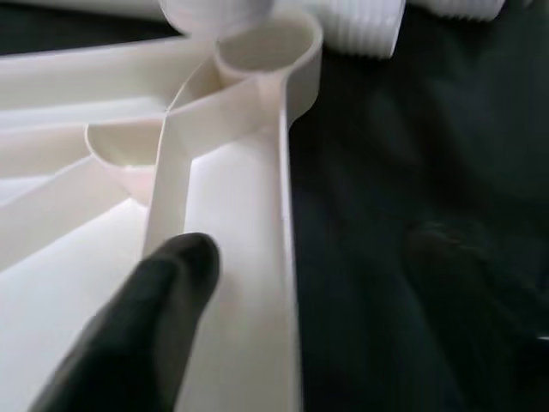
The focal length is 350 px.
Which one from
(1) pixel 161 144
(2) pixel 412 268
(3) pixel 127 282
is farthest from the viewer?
(1) pixel 161 144

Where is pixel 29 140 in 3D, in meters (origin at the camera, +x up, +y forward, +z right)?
(0.033, 0.168, -0.120)

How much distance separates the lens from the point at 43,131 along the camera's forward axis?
16.5cm

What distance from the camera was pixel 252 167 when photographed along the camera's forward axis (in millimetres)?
171

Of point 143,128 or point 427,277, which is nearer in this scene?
point 427,277

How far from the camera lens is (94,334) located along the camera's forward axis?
58 millimetres

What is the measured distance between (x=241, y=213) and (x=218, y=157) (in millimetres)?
37

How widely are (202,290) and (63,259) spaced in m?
0.109

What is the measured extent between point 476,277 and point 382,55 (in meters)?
0.167

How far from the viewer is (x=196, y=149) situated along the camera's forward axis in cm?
17.7

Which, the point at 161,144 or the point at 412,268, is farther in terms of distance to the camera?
the point at 161,144

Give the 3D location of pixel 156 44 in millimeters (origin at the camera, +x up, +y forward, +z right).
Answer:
(87, 186, -64)

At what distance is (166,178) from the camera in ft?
0.488

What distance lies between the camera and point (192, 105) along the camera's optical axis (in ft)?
0.535

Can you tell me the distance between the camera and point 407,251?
98 mm

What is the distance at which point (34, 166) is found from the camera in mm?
179

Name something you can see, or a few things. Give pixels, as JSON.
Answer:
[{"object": "round corner socket", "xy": [258, 44]}]

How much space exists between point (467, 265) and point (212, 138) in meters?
0.135
